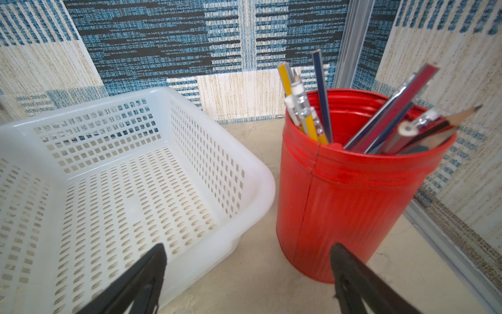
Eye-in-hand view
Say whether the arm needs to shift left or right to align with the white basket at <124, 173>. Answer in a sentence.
The lateral correction needed for the white basket at <124, 173> is to the left.
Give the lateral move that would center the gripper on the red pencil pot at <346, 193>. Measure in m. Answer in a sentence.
Seen from the wrist camera, the red pencil pot at <346, 193> is offset from the fingertips by 0.063 m right.
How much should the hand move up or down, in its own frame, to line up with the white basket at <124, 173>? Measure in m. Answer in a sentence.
The TCP, moving up or down in the gripper frame to center on the white basket at <124, 173>, needs to go 0.090 m down.
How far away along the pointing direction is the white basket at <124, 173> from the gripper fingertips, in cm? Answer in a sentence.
The forward distance from the fingertips along the tool axis to the white basket at <124, 173> is 22.0 cm.
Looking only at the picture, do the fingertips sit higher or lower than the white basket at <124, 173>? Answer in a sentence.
In the picture, the fingertips appear lower than the white basket at <124, 173>.
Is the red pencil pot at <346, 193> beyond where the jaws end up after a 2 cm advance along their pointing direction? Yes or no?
Yes
